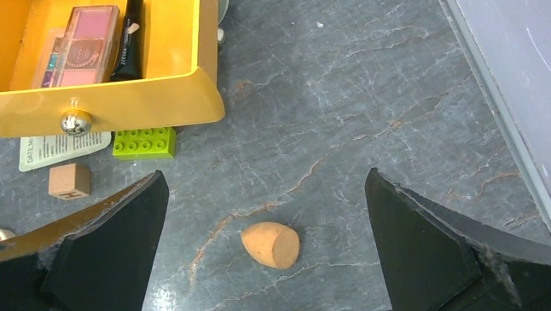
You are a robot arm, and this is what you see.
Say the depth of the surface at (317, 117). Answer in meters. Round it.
0.41 m

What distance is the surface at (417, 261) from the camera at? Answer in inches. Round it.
4 in

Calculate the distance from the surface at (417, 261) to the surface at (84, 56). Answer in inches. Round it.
13 in

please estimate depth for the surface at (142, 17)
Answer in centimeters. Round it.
35 cm

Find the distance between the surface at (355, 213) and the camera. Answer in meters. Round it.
0.37 m

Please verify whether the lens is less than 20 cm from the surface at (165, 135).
No

